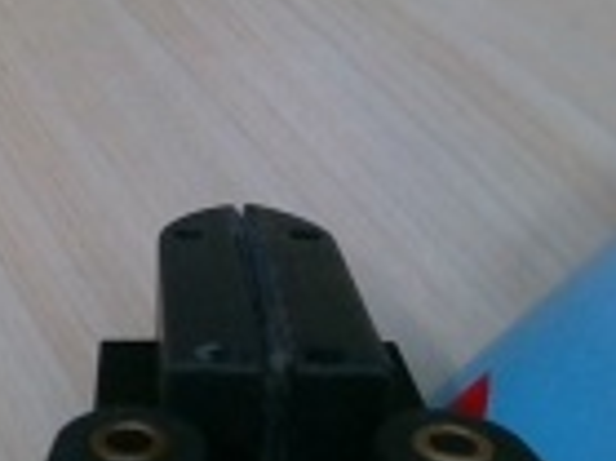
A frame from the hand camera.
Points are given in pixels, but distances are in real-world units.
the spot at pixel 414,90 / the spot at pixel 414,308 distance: 1.4 in
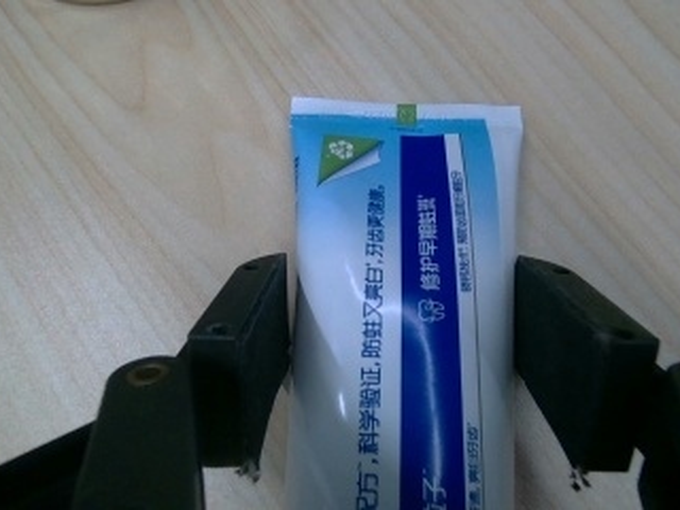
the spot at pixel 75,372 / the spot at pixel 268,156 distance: 2.8 in
